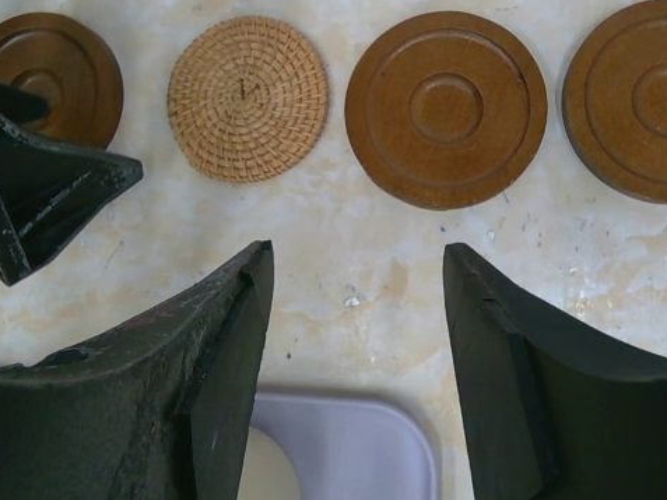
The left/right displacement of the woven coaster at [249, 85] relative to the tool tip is 67 millimetres left.
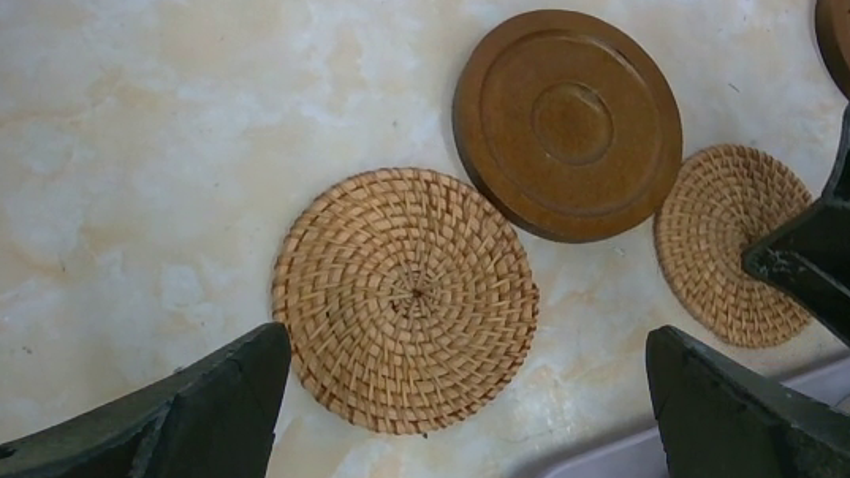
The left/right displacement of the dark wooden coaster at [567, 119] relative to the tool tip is 44 millimetres right.
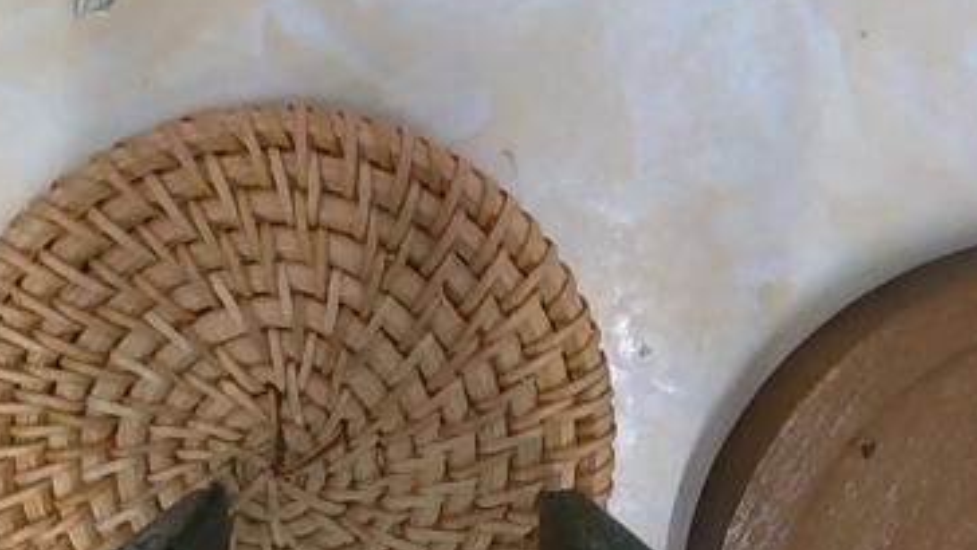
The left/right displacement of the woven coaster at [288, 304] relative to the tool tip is 13 millimetres left.
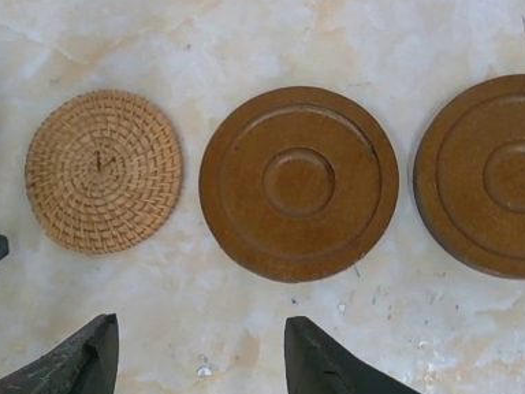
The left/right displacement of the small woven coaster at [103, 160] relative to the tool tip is 62 millimetres left.
